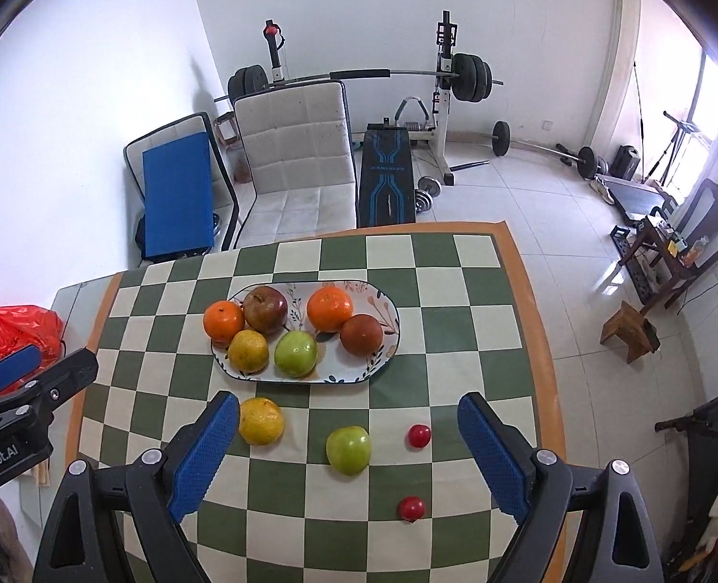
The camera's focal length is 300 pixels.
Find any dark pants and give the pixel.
I can't find the dark pants in this picture.
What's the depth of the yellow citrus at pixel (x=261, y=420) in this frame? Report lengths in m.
0.304m
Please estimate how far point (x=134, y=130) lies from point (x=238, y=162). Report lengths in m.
1.018m
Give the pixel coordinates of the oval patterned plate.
(x=378, y=362)
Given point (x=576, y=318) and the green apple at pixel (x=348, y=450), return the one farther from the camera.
Point (x=576, y=318)
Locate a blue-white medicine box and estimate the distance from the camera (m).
I can't find the blue-white medicine box in this picture.
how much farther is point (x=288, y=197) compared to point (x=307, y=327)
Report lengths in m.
0.653m
